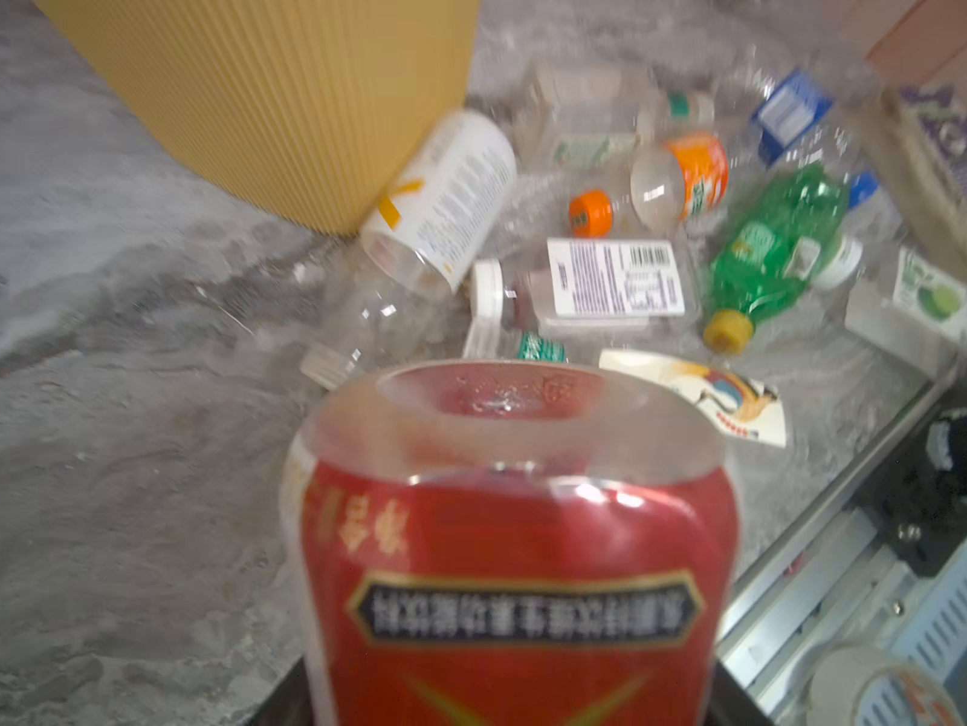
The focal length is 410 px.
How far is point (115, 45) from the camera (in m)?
0.18
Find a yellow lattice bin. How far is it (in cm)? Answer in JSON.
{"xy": [293, 97], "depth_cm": 18.4}
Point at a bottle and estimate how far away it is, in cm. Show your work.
Position in the image: (402, 270)
Edge pixels: (327, 387), (494, 124)
Size in pixels = sqrt((494 - 327)**2 + (387 - 124)**2) = 312 px
Physical size ~ 19.0 cm
Depth = focal length * physical size / size in pixels = 410 * 19.0 / 312 = 25.0 cm
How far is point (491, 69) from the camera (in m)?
0.35
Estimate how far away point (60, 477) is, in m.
0.23
